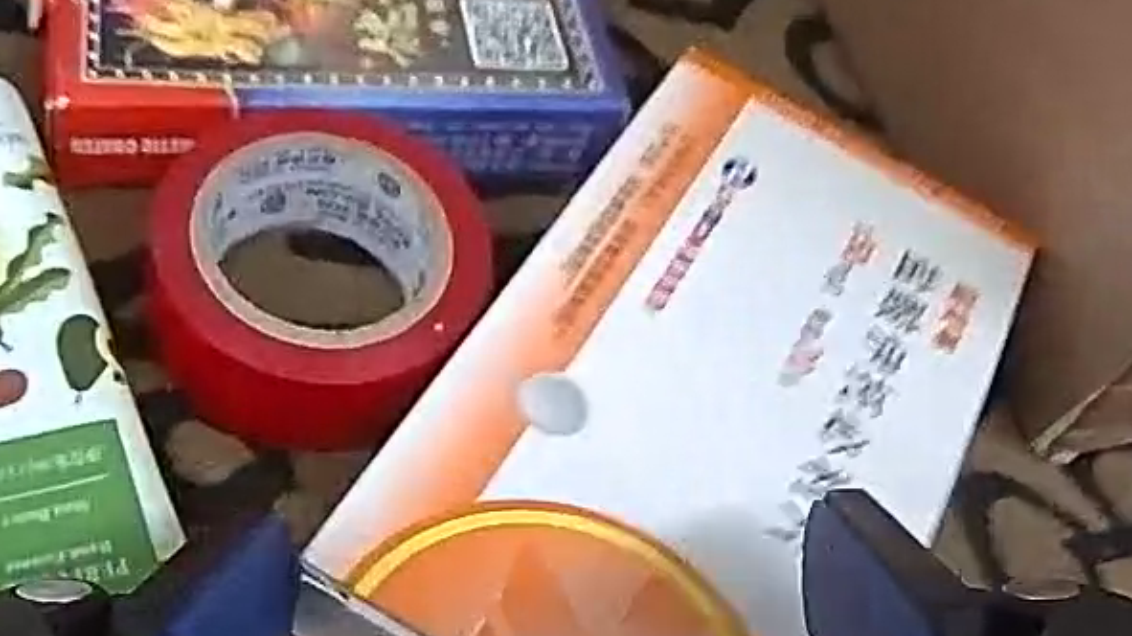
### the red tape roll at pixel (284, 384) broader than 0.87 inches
yes

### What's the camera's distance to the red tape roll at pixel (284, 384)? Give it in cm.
18.0

